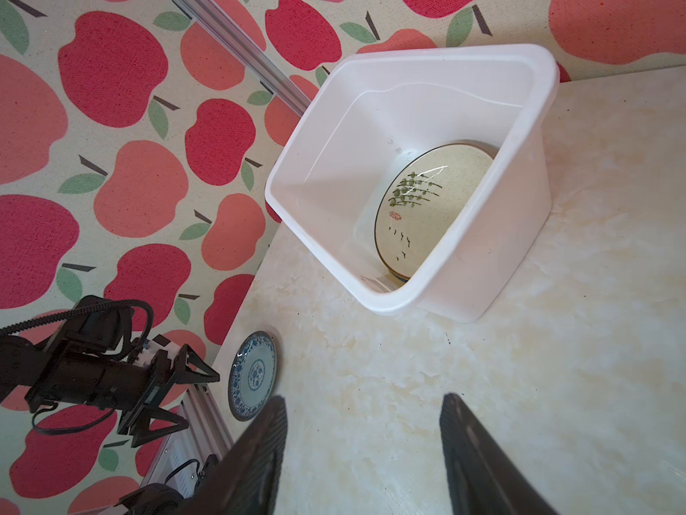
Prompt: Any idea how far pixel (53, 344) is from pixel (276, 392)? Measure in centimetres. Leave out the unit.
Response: 31.2

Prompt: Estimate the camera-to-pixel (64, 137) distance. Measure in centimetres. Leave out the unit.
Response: 52.6

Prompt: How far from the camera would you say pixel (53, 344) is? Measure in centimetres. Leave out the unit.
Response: 40.0

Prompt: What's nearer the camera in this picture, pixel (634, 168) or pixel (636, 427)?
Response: pixel (636, 427)

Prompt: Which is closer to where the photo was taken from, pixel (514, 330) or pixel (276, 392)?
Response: pixel (514, 330)

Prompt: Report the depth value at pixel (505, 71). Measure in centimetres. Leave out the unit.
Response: 22.5

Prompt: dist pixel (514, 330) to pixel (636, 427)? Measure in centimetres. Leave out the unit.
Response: 11.3

